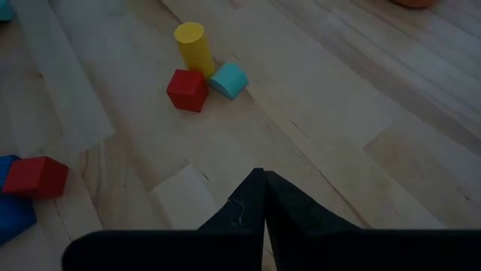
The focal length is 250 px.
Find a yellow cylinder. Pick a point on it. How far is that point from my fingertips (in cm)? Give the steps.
Where the fingertips would meet: at (266, 179), depth ~ 10.9 cm
Yellow cylinder: at (189, 35), depth ~ 23.1 cm
Forward = object depth - fingertip depth = 23.1 - 10.9 = 12.2 cm
Right of the fingertips ~ -6.1 cm
Down from the fingertips ~ -11.6 cm
Distance = sqrt(forward**2 + right**2 + down**2) = sqrt(12.2**2 + (-6.1)**2 + (-11.6)**2) = 17.9 cm
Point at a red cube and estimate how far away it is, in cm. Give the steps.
Position in the image: (188, 90)
Opposite edges: (168, 86), (206, 93)
Span in the image = sqrt((206 - 168)**2 + (93 - 86)**2) = 39 px
Real span ~ 4.0 cm
Distance from the camera = focal length * real span / span in the image = 250 * 4.0 / 39 = 25.6 cm
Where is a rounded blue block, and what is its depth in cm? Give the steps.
Position in the image: (229, 81)
Opposite edges: (219, 70), (240, 92)
Span in the image = sqrt((240 - 219)**2 + (92 - 70)**2) = 30 px
Real span ~ 3.2 cm
Distance from the camera = focal length * real span / span in the image = 250 * 3.2 / 30 = 26.7 cm
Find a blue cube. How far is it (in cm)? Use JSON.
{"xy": [17, 213], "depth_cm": 21.2}
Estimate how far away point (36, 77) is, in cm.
30.5
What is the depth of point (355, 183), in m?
0.217
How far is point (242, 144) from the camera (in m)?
0.242
